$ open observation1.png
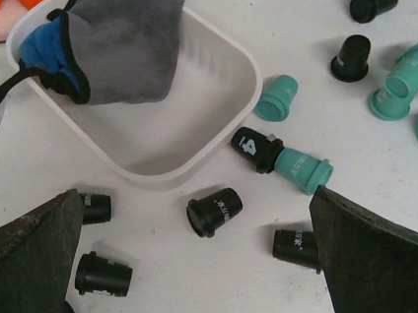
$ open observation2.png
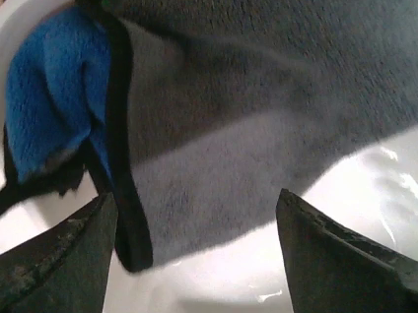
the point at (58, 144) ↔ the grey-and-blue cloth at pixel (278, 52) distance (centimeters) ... 10.0
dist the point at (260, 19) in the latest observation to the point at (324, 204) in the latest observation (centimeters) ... 12.7
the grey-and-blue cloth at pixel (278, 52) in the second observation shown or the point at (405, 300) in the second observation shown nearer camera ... point at (405, 300) in the second observation shown
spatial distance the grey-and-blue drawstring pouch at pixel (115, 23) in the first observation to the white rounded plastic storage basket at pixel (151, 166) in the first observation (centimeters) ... 15.4
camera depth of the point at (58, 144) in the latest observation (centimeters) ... 16.5
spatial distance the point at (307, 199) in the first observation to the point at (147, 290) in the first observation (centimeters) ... 16.5
